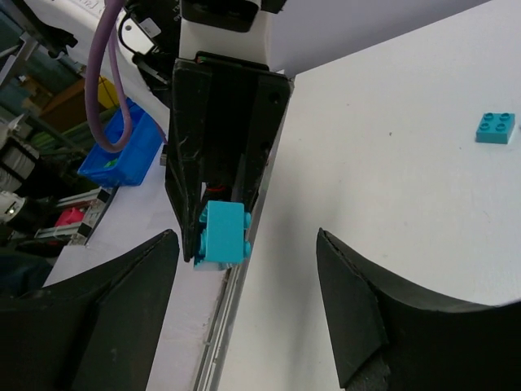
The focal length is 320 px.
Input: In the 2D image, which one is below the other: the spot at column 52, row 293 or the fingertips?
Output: the spot at column 52, row 293
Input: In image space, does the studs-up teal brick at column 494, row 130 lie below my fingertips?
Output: no
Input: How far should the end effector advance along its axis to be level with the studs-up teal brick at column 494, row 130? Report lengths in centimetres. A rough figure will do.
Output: 22
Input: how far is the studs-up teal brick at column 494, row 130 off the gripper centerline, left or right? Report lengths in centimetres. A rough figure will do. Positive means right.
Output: 28
